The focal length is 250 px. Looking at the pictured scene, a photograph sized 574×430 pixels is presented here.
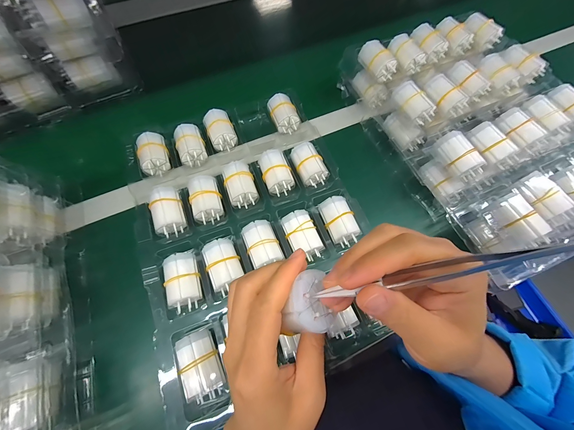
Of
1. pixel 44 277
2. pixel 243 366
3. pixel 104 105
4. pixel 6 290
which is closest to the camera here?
pixel 243 366

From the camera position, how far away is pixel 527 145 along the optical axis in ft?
1.103

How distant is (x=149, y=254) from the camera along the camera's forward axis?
30.7 centimetres

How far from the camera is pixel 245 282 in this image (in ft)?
0.561

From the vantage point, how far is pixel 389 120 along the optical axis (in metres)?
0.380

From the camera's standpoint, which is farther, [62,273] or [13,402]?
[62,273]

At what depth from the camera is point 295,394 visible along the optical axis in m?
0.159

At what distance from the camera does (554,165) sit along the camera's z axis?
34.9cm

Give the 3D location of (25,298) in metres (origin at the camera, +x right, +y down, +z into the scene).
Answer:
(-0.255, 0.081, 0.245)

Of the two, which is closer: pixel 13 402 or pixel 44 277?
pixel 13 402

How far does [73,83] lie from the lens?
1.285ft

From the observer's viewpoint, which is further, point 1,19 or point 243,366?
point 1,19

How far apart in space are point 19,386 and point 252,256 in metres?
0.229

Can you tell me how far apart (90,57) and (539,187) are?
646mm

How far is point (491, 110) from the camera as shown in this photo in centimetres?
41.0

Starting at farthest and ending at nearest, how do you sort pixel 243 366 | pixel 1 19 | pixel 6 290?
1. pixel 1 19
2. pixel 6 290
3. pixel 243 366

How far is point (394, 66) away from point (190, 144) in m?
0.326

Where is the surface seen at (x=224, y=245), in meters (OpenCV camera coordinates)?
(-0.076, 0.038, 0.306)

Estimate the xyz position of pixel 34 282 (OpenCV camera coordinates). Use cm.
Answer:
(-25.9, 6.9, 25.7)

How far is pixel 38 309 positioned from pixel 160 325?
11.6 cm

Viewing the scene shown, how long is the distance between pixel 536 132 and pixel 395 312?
1.214ft

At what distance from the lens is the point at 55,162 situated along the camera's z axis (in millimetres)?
453

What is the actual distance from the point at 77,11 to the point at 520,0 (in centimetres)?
118.9
